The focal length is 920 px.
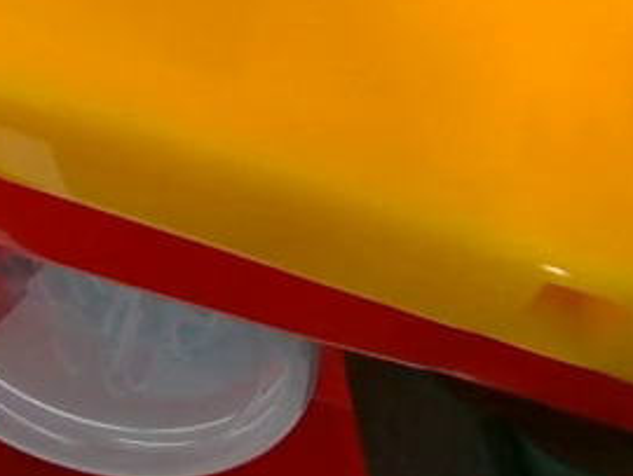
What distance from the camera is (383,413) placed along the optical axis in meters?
0.13

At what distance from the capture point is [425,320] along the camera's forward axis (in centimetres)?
9.0

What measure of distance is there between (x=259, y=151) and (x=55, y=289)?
0.229 ft

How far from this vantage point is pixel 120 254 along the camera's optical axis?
8.5 centimetres

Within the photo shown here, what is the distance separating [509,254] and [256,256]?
0.02 meters

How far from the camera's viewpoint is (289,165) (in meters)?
0.07

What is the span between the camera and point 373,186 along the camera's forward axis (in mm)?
77

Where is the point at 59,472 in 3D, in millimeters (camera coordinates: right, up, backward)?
(-55, -50, -192)

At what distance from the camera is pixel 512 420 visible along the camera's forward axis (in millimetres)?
88

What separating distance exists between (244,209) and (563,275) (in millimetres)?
27

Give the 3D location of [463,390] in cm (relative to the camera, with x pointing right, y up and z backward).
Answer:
(1.4, -1.5, -9.7)

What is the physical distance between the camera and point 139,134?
0.240 feet

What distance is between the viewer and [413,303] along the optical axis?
8.3cm

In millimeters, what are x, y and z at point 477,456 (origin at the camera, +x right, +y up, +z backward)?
(14, -20, -90)

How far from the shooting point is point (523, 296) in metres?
0.08
